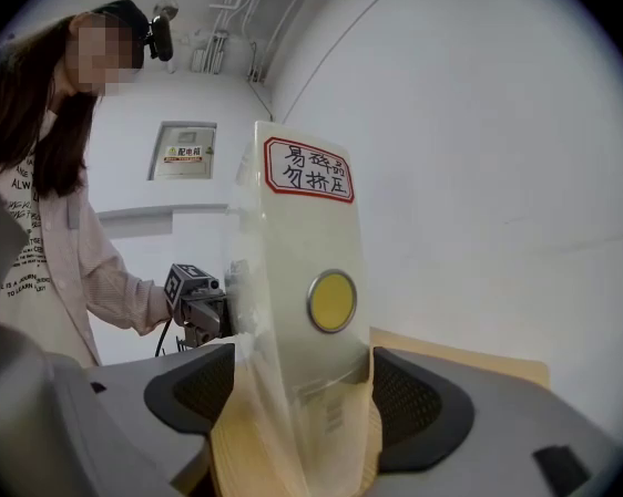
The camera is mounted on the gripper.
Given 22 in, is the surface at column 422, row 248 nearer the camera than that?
yes
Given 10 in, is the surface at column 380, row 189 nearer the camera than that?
no
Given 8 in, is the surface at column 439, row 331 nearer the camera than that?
no
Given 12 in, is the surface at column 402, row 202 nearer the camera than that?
no
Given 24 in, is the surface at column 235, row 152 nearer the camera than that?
no
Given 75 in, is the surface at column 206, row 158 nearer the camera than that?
yes
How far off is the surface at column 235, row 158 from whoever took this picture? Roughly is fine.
42 in
